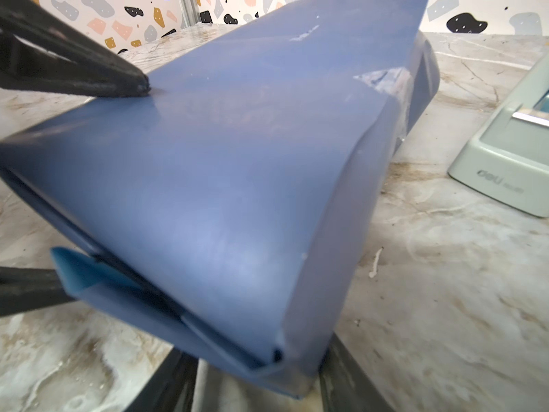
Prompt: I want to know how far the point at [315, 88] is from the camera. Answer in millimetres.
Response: Approximately 90 mm.

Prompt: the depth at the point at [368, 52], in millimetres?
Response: Around 108 mm.

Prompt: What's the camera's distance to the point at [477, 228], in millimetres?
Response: Around 135 mm.

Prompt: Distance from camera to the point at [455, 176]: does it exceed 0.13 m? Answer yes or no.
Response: Yes.

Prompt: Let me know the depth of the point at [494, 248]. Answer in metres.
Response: Roughly 0.127 m.

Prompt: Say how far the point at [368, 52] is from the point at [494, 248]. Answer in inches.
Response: Approximately 4.4 in.

